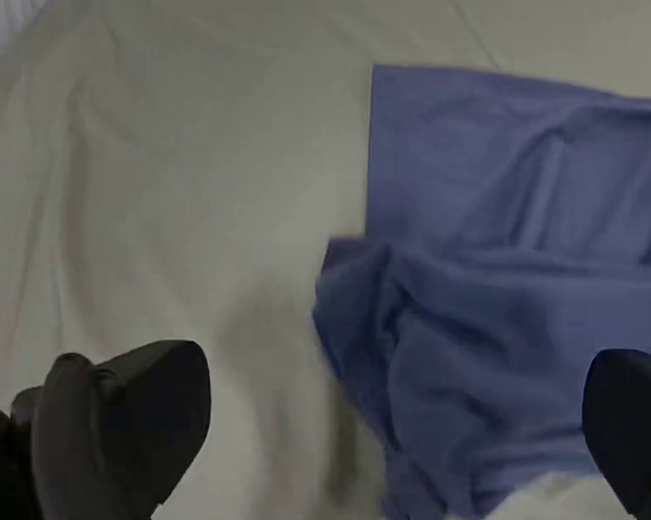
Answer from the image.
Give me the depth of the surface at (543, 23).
Estimated at 308 mm.
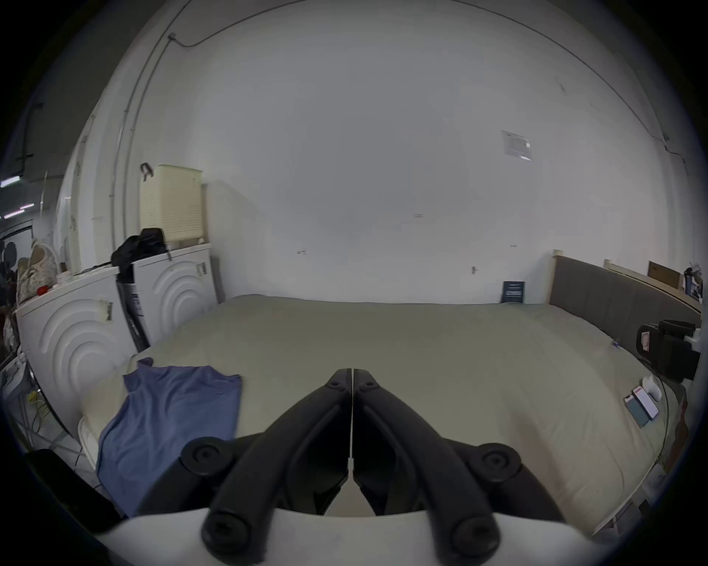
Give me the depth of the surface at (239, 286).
Estimated at 1237 mm.
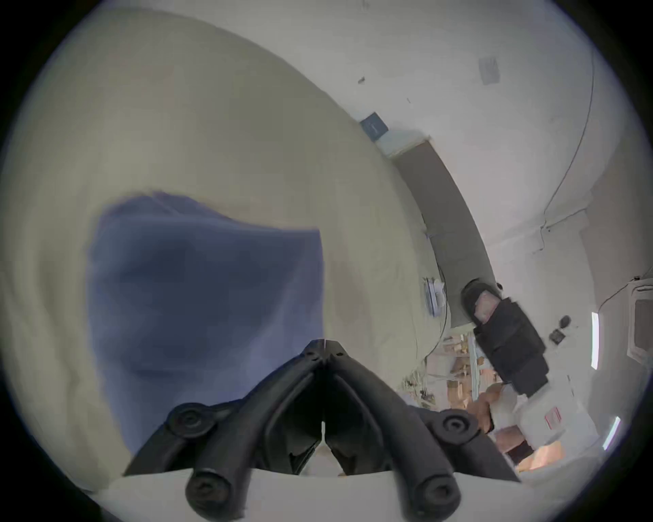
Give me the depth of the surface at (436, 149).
Estimated at 1143 mm.
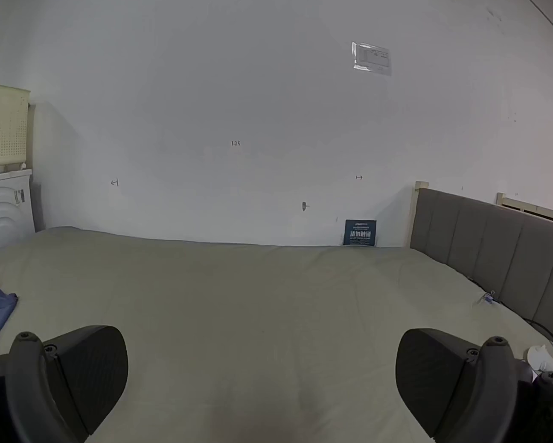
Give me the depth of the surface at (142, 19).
Estimated at 830 mm.
